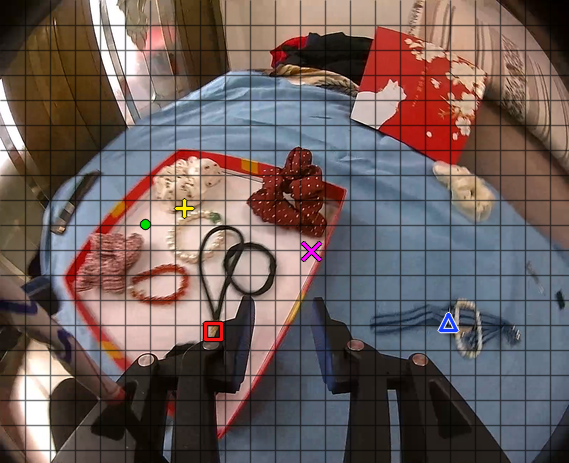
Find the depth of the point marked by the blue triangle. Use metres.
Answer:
0.165 m.
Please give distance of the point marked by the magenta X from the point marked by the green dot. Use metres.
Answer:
0.209 m.
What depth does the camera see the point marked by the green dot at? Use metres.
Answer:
0.242 m.
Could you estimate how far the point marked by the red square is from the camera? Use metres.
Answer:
0.171 m.
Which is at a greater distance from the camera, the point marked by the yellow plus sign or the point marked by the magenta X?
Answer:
The point marked by the yellow plus sign.
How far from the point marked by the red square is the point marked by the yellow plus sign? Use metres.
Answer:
0.156 m.
